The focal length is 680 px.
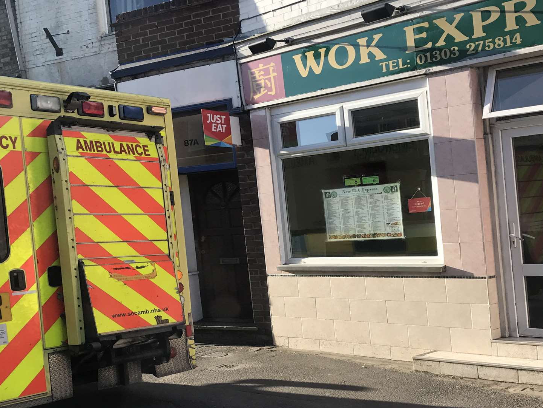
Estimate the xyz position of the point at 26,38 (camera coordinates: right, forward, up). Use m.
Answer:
(-3.94, 11.00, 2.66)

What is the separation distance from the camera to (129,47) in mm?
9469

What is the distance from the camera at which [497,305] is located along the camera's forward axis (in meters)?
6.81

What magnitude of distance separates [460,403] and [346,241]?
2689mm

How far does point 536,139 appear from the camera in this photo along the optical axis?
6644 millimetres

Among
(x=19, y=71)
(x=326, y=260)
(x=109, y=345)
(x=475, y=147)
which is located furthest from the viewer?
(x=19, y=71)

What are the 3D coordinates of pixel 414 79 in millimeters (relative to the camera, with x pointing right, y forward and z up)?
(1508, 7176, 1313)

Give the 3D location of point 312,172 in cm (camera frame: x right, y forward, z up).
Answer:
(49, 823, 38)

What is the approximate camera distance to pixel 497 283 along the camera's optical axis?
6.85 metres

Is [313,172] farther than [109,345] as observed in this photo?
Yes

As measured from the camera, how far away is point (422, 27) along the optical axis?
699 cm

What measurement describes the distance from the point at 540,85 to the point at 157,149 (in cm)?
363

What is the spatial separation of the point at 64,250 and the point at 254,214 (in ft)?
12.3

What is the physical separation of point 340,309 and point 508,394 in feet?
7.94

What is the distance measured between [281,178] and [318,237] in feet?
2.85

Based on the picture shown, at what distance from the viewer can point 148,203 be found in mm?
5700

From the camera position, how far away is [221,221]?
31.1 ft

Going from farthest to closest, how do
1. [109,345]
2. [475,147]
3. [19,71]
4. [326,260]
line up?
[19,71] → [326,260] → [475,147] → [109,345]

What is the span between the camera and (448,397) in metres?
5.96

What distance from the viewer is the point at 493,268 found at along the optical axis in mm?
6842

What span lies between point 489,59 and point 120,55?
5199 millimetres

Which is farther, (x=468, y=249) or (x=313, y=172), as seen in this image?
(x=313, y=172)
